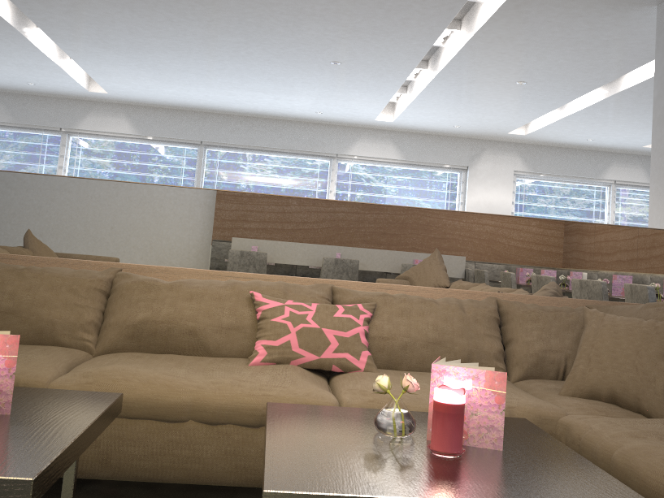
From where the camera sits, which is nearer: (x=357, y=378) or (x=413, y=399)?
(x=413, y=399)

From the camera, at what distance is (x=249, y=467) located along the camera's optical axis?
6.70 feet

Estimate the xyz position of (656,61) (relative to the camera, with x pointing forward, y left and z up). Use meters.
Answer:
(4.32, -2.01, 1.16)

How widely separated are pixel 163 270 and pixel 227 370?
69 cm

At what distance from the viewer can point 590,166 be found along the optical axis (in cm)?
968

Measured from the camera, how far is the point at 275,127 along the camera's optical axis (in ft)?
30.7

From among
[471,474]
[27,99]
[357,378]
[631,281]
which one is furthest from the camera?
[27,99]

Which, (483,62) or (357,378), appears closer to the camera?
(357,378)

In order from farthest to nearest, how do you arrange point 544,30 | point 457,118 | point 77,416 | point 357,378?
point 457,118
point 544,30
point 357,378
point 77,416

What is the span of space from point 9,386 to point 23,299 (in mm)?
1075

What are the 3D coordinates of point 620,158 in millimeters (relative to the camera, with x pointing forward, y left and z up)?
(9720, -3964, 1236)

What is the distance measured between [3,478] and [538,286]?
7.56 ft

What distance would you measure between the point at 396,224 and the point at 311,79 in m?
4.40

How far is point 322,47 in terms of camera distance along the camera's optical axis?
588cm

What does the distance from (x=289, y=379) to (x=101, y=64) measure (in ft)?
19.2

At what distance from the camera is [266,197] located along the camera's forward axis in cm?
290

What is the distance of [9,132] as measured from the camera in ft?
30.3

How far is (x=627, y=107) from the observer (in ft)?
23.2

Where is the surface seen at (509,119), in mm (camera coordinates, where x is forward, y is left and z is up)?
(8156, -2045, 1488)

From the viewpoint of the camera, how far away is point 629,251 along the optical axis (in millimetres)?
3018

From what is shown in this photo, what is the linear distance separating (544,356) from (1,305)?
74.5 inches

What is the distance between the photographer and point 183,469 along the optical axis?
2.03 meters

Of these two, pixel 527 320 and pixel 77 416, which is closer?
pixel 77 416
